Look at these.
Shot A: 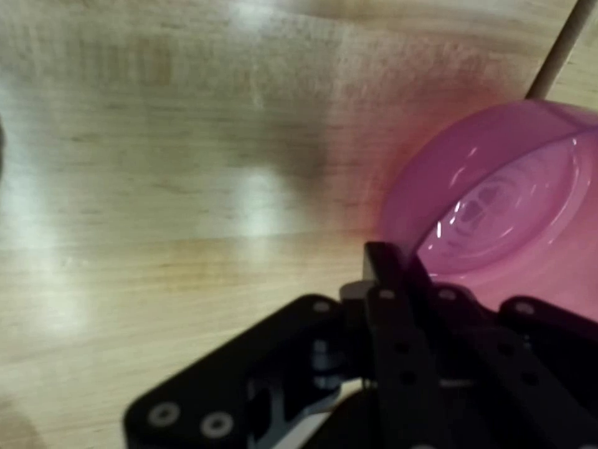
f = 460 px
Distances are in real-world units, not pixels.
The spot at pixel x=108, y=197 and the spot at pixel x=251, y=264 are 61 millimetres apart.
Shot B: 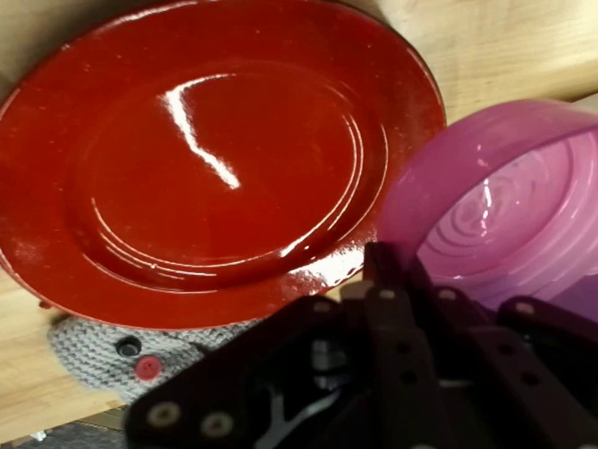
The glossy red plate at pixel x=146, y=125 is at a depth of 227 millimetres.
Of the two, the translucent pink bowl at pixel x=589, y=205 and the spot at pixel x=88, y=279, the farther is the spot at pixel x=88, y=279.
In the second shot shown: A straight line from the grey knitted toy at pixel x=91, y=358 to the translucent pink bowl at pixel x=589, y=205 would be 319 millimetres long.
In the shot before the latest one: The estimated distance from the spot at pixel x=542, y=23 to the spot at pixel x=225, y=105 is 120 millimetres.
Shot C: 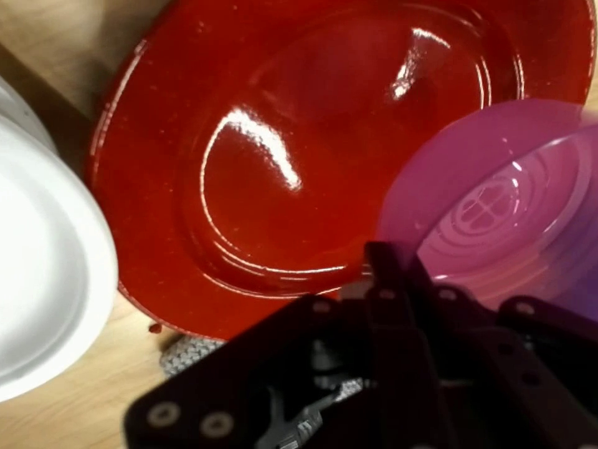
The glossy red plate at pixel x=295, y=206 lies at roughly 250 millimetres from the camera.
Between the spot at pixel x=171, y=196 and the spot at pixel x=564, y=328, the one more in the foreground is the spot at pixel x=564, y=328.
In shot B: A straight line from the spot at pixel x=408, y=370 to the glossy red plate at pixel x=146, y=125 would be 185 millimetres long.
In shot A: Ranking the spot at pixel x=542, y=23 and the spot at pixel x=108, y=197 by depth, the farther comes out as the spot at pixel x=542, y=23.
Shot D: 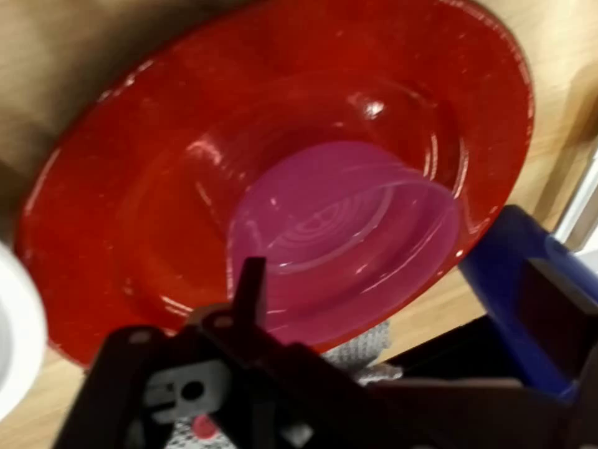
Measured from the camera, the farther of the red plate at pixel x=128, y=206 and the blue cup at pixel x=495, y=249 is the blue cup.
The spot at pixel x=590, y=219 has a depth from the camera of 361 millimetres.
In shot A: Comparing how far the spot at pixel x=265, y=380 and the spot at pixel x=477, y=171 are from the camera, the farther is the spot at pixel x=477, y=171.
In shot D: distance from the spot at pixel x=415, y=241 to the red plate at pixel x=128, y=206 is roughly 152 millimetres
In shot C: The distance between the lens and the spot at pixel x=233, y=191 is 228 millimetres.
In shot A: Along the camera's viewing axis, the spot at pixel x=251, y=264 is 180 millimetres out.
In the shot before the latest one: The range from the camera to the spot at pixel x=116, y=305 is 260 millimetres.
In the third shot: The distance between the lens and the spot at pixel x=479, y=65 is 221 millimetres.
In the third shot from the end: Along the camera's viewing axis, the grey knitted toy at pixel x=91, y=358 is 327 millimetres out.
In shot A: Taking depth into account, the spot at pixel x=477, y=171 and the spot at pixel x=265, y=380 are 91 millimetres apart.
